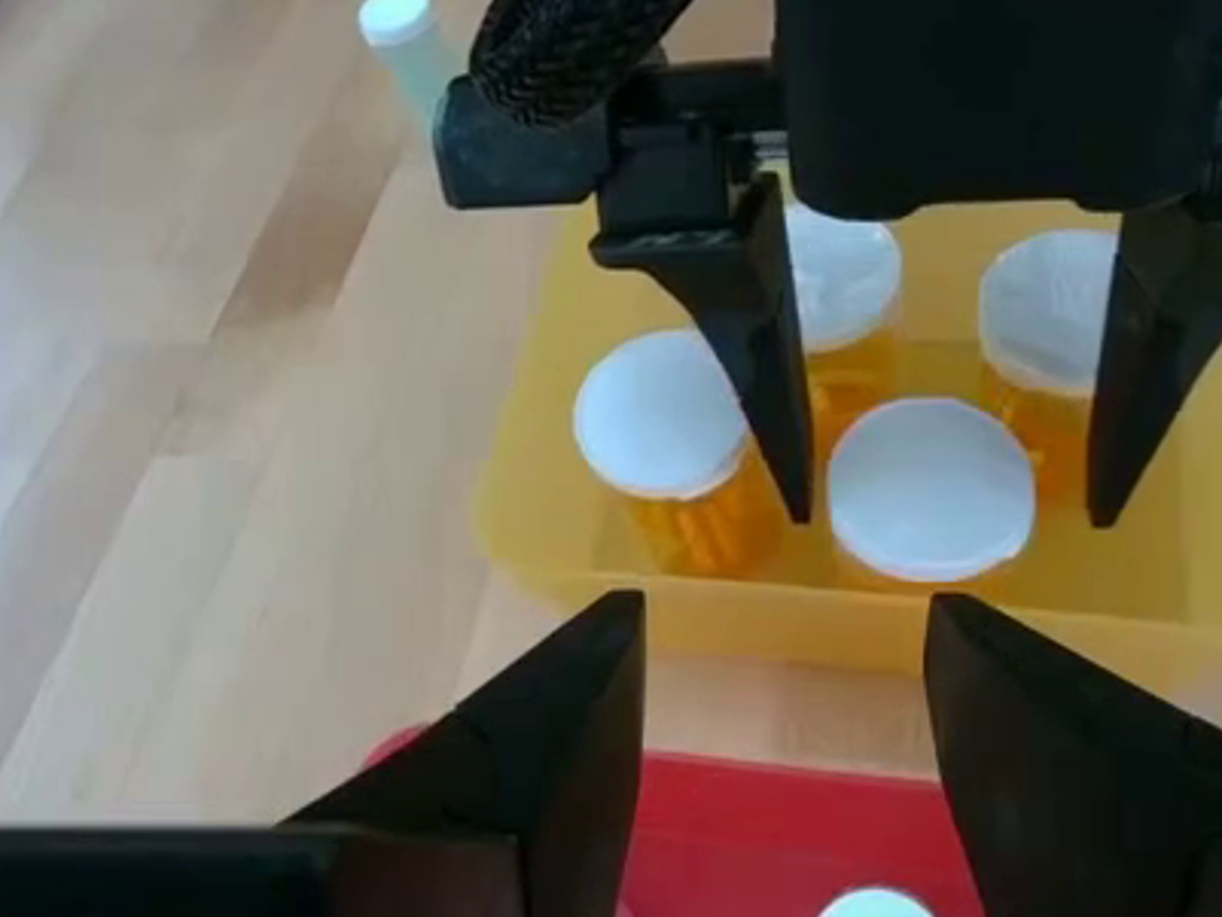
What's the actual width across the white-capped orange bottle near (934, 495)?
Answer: 4 cm
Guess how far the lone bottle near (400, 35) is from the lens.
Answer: 35 cm
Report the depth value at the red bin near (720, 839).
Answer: 25 cm
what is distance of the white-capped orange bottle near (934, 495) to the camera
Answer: 22 cm
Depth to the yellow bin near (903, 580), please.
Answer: 21 cm
